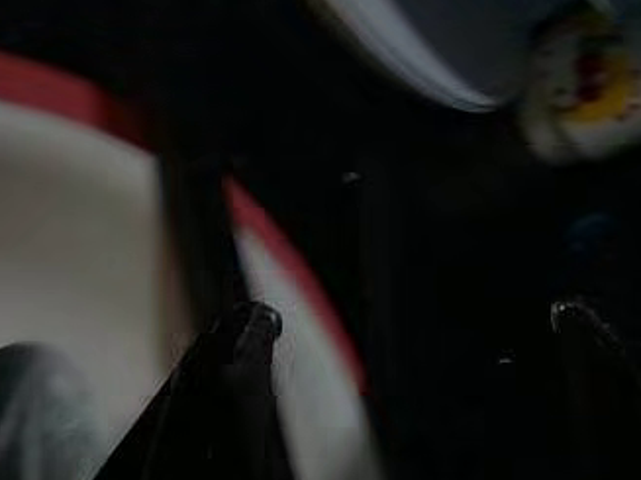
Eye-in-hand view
> camera to the spot at pixel x=298, y=279 distance pls
A. 5 cm
B. 9 cm
C. 18 cm
C
> The spot at pixel x=173, y=320 or the spoon near x=6, y=437: which one is nearer the camera?
A. the spoon near x=6, y=437
B. the spot at pixel x=173, y=320
A
> Distance from camera: which is greater, the spot at pixel x=42, y=126 or the spot at pixel x=620, y=55?
A. the spot at pixel x=620, y=55
B. the spot at pixel x=42, y=126
A
